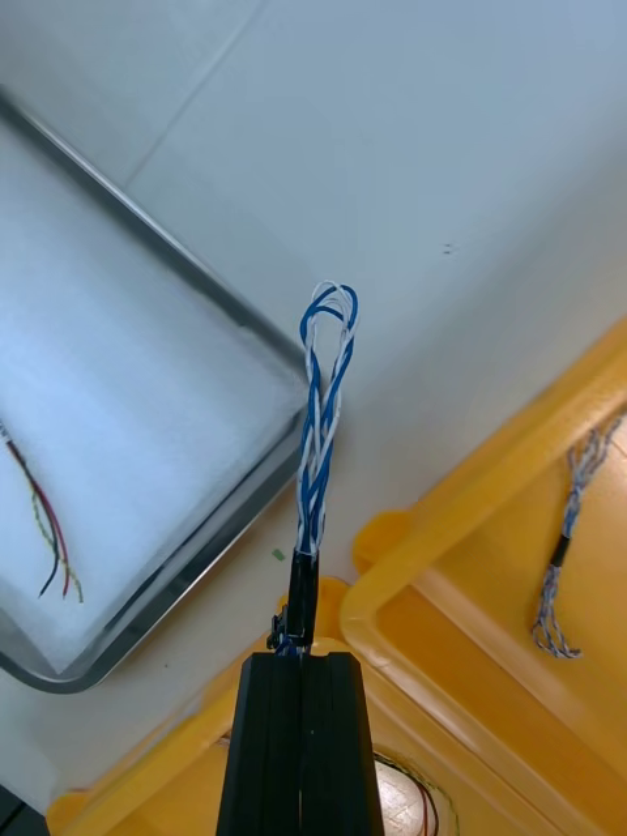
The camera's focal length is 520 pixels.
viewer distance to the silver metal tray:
271 mm
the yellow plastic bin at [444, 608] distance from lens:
298 mm
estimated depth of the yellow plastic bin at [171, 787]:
348 mm
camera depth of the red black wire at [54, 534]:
299 mm
